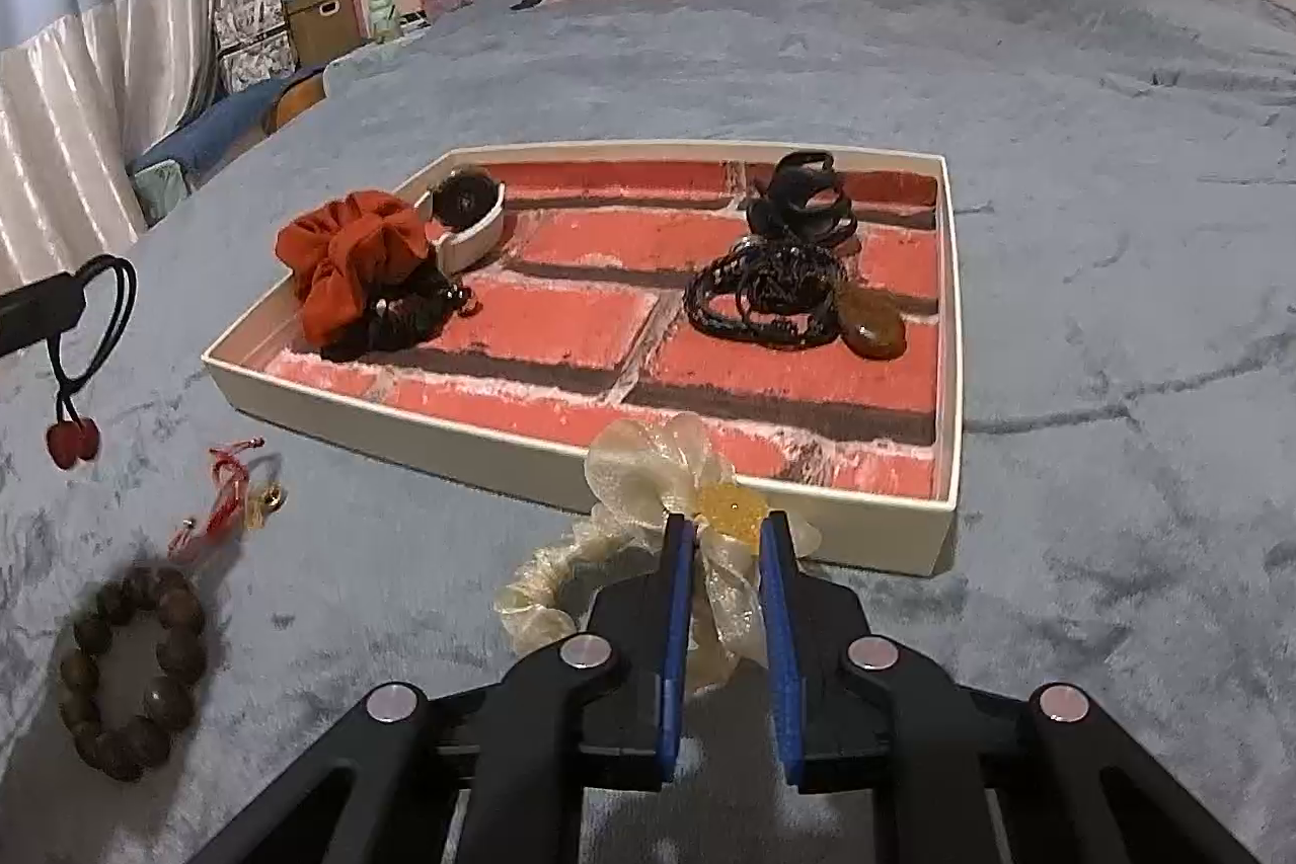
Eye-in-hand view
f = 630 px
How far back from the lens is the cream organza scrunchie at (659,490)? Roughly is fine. ~12 cm.
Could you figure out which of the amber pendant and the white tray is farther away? The amber pendant.
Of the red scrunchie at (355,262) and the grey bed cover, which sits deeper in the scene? The grey bed cover.
